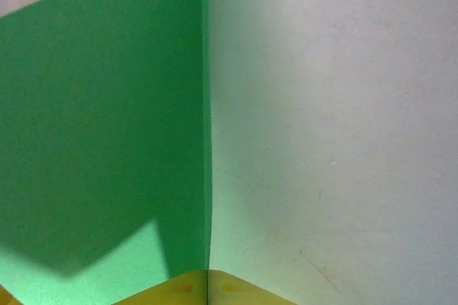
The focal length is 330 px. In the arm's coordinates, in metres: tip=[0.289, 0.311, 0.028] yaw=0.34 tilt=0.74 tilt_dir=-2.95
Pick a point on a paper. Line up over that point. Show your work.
Paper: at (86, 135)
Where the gripper would land: (240, 262)
Error right in the picture ~ -0.036 m
Error up in the picture ~ 0.040 m
Picture right, in the arm's axes = (cos(yaw), sin(yaw)) = (cos(0.34), sin(0.34)) = (0.943, 0.333)
Picture up, in the arm's axes = (-sin(yaw), cos(yaw)) = (-0.333, 0.943)
Move = error right * picture right + error up * picture up = -0.036 * (0.943, 0.333) + 0.040 * (-0.333, 0.943) = (-0.047, 0.026) m
Target = tip + move = (0.289, 0.311) + (-0.047, 0.026) = (0.242, 0.337) m
Distance to move = sqrt((-0.047)**2 + 0.026**2) = 0.054 m
Lined up before moving (within 0.02 m)? 0.054 >= 0.02, so no
